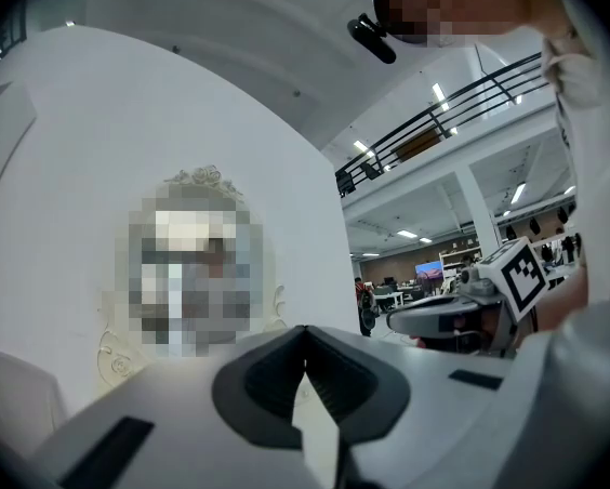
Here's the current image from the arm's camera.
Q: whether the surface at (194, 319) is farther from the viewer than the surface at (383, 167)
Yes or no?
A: no
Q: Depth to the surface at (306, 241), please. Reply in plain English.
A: Close to 0.75 m.
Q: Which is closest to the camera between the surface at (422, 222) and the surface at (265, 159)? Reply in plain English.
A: The surface at (265, 159) sits closer.
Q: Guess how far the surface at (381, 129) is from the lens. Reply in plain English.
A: 4.04 m from the camera.
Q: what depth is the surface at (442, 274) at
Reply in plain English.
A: It's roughly 5.34 m from the lens.
